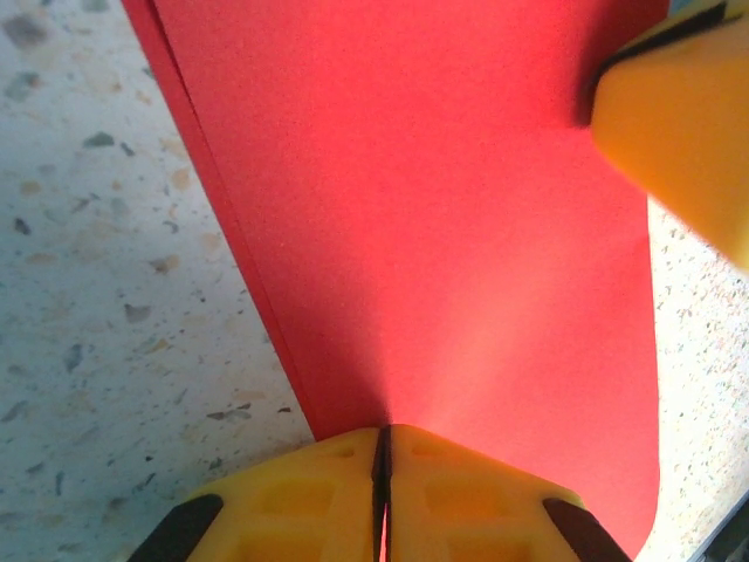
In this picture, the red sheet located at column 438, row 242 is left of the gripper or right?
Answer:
right
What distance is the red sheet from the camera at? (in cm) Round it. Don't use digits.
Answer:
eight centimetres
